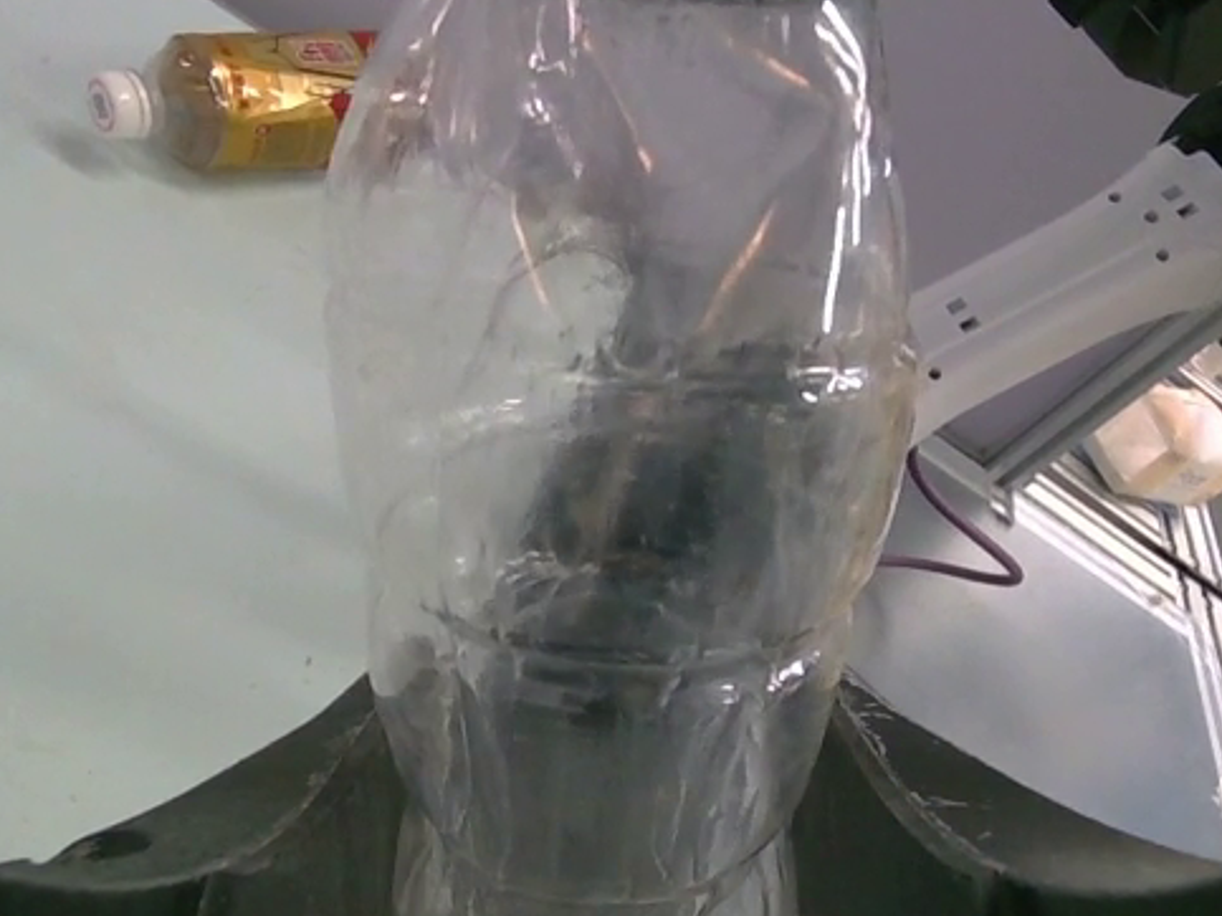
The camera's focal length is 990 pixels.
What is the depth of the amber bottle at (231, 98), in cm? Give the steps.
Real size ≈ 7.0 cm
Endpoints: (230, 33), (233, 174)
Size in the image = √((233 − 230)² + (174 − 33)²) = 141 px
Distance = focal length × real size ÷ size in the image = 990 × 7.0 ÷ 141 = 49.1 cm
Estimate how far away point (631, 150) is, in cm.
8.4
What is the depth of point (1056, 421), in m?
0.77
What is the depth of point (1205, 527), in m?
0.98
